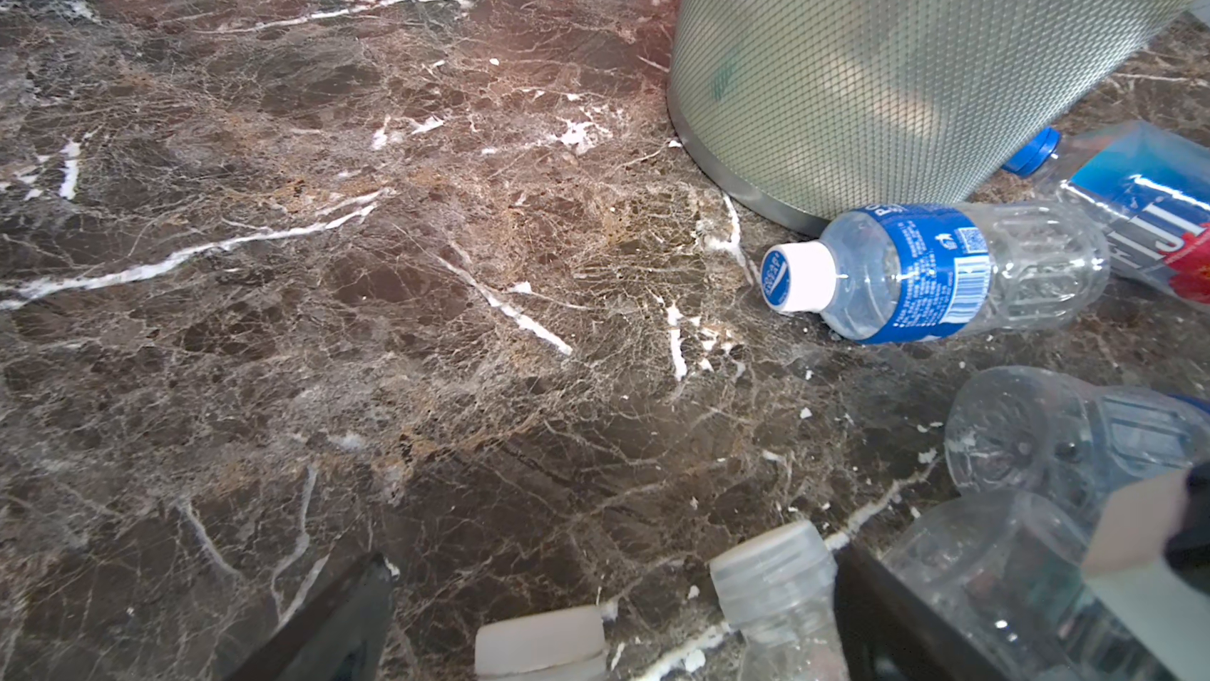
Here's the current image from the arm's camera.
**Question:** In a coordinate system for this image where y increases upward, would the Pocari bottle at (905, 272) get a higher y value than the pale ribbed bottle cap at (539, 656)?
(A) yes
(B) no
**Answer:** A

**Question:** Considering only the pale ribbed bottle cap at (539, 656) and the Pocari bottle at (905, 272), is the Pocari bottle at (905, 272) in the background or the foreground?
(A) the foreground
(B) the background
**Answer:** B

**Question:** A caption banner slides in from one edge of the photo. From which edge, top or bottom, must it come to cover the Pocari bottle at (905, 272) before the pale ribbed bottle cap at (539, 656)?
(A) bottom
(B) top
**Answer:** B

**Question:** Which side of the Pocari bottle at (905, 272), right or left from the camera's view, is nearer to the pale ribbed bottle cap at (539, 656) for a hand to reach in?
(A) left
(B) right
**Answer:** A

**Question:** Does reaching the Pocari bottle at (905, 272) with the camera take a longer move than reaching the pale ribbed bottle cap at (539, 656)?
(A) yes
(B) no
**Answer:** A

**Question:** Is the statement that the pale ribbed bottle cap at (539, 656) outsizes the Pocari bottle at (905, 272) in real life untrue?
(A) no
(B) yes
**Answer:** B

